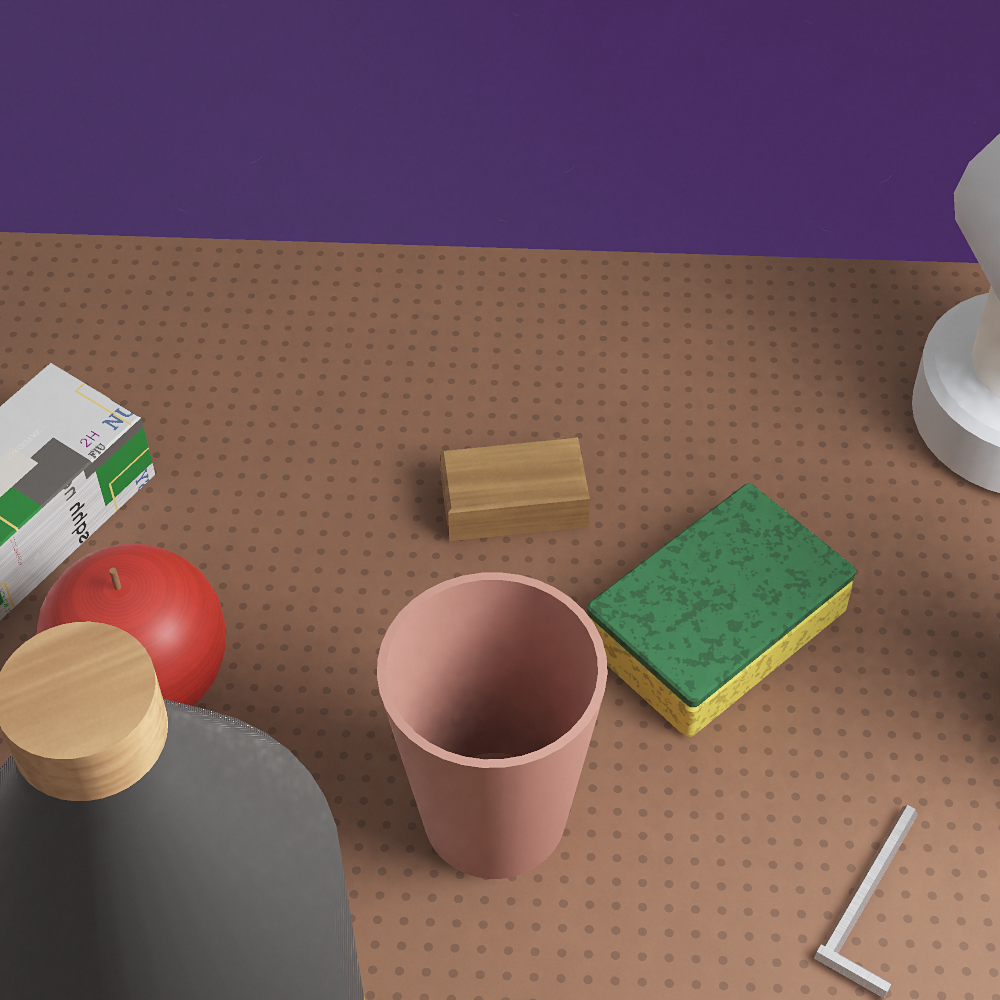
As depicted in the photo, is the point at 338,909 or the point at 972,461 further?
the point at 972,461

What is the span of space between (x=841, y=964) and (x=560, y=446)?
0.23m

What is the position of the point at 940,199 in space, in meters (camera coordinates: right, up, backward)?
(0.509, 0.347, -2.177)

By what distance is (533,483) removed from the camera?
2.450ft

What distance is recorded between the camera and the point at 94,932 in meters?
0.37

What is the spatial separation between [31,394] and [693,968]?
0.34 meters

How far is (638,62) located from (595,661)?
71.81 inches

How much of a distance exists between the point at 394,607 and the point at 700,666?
12.6 centimetres

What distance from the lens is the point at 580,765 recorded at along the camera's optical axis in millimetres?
624

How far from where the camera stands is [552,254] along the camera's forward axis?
0.85 metres

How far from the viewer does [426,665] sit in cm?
64.0

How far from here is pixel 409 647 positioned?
0.62 meters

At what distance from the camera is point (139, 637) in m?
0.66

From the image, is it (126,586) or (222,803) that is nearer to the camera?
(222,803)

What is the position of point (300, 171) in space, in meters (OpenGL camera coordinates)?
(-0.234, 0.386, -2.213)

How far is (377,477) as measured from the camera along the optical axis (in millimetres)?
777

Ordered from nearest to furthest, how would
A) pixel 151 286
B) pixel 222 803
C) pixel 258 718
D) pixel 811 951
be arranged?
pixel 222 803 < pixel 811 951 < pixel 258 718 < pixel 151 286

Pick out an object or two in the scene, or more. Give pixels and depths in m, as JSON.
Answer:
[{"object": "hex key", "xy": [859, 904], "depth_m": 0.654}, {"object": "cup", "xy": [492, 702], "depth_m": 0.671}]
